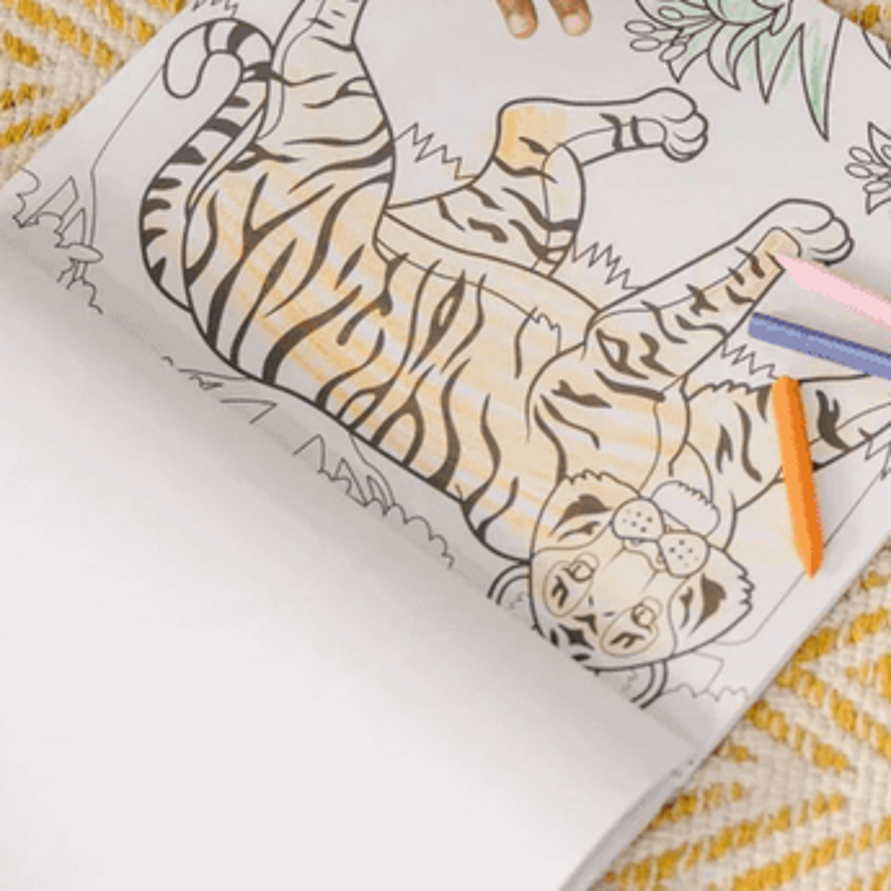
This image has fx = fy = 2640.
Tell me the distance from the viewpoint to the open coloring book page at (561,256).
109.7 centimeters.
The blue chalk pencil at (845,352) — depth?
107.2 centimeters.
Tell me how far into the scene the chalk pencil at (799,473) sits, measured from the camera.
105.6 centimeters.
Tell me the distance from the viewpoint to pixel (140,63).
113.7 centimeters.
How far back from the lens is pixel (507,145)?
111.4 centimeters.
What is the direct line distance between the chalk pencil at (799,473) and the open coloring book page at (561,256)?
13.7 centimeters.
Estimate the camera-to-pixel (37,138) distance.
114.2 centimeters.
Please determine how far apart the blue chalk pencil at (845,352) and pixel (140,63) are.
33.2 centimeters.
